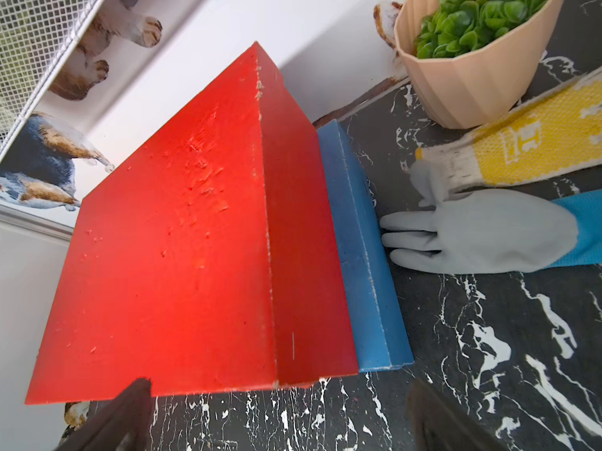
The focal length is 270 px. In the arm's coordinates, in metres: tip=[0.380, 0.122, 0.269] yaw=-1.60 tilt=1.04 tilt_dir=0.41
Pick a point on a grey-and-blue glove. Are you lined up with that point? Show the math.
Grey-and-blue glove: at (488, 233)
Spot straight below the gripper: (425, 377)
Error right in the picture: about 0.087 m
Error up in the picture: about 0.124 m
Picture right, in the arm's axes = (cos(yaw), sin(yaw)) = (cos(-1.60), sin(-1.60)) = (-0.029, -1.000)
Picture up, in the arm's axes = (-sin(yaw), cos(yaw)) = (1.000, -0.029)
Move = error right * picture right + error up * picture up = 0.087 * (-0.029, -1.000) + 0.124 * (1.000, -0.029) = (0.121, -0.091) m
Goal = tip + move = (0.380, 0.122) + (0.121, -0.091) = (0.501, 0.031) m
Distance to move = sqrt(0.121^2 + (-0.091)^2) = 0.151 m
Lined up (within 0.02 m)? 0.151 >= 0.02, so no
